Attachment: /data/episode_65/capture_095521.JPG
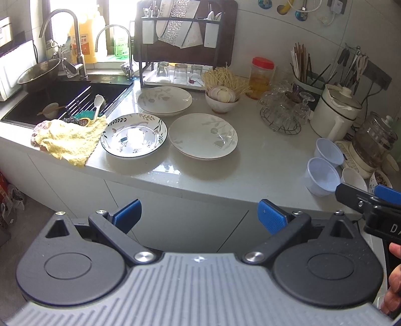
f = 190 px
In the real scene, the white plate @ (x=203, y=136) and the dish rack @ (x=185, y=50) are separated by 38 cm, point to point.
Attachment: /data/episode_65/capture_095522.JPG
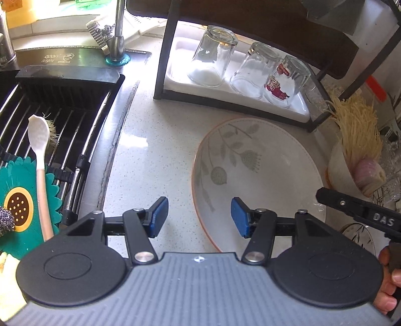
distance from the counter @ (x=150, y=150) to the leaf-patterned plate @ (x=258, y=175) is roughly 14 cm
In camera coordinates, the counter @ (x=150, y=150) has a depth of 21 cm.
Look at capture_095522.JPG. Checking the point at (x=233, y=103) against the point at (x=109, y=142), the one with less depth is the point at (x=109, y=142).
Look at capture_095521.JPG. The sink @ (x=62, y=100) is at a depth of 85 cm.
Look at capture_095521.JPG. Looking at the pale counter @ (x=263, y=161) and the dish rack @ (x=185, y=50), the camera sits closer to the pale counter.
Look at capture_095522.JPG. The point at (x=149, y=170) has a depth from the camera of 20 cm.
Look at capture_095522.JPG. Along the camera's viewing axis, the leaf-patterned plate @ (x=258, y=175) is 23 cm out.
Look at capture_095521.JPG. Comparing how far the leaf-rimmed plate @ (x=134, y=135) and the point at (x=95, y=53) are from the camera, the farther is the point at (x=95, y=53).
